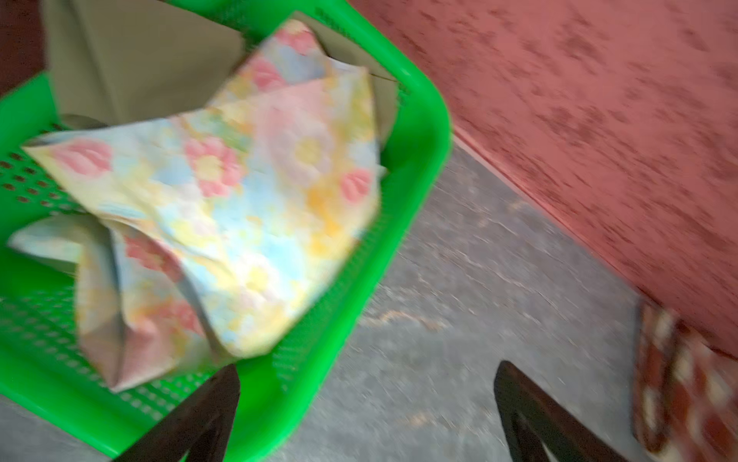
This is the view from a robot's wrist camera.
State how much farther from the camera the green basket at [423, 132] is than the floral skirt at [239, 200]. Round it.
About 0.08 metres.
From this vantage point, how far off is the olive skirt at [132, 60]? Round it.
About 0.17 metres.
in the picture how much farther away the spot at pixel [459, 392] is than the spot at pixel [133, 266]
Round it.
About 0.12 metres.
Say whether the spot at pixel [108, 82] sits closer to the lens than the spot at pixel [622, 373] does.
Yes.
Does the spot at pixel [101, 151] appear closer to the camera than the spot at pixel [508, 168] in this picture?
Yes.
What's the depth of the spot at pixel [652, 205] in this frame? Round it.
About 0.36 metres.
